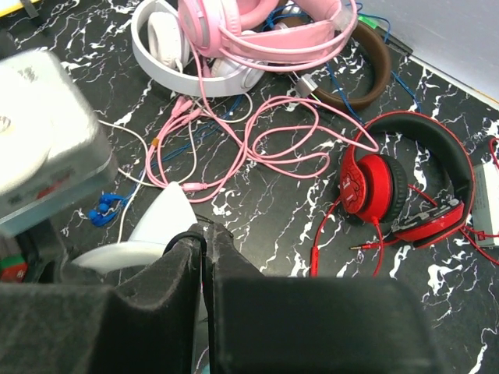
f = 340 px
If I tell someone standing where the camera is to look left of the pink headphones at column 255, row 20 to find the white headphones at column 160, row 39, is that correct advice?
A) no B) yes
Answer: B) yes
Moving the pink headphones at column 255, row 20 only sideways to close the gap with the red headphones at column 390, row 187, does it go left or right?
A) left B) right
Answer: B) right
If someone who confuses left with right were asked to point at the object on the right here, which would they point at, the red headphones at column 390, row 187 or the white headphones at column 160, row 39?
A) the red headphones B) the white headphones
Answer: B) the white headphones
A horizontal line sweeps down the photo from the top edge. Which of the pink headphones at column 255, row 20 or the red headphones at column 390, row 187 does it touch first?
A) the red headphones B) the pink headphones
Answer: B) the pink headphones
